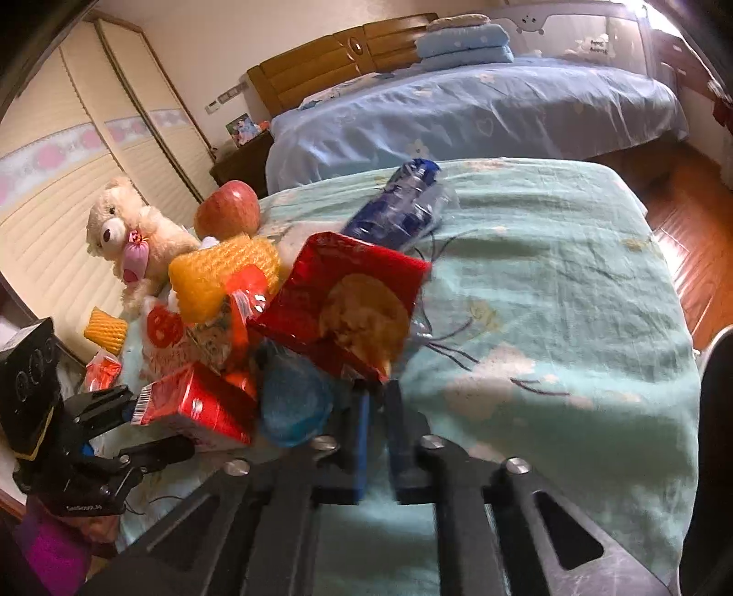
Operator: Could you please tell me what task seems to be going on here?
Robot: Picking up assorted items
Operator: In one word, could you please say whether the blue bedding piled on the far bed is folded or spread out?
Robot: Folded
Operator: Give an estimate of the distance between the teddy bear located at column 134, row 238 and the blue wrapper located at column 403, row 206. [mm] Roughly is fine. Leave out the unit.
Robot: 391
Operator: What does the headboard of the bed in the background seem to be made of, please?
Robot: Wood
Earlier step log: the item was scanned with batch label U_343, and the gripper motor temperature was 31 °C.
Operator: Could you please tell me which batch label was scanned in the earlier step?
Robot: U_343
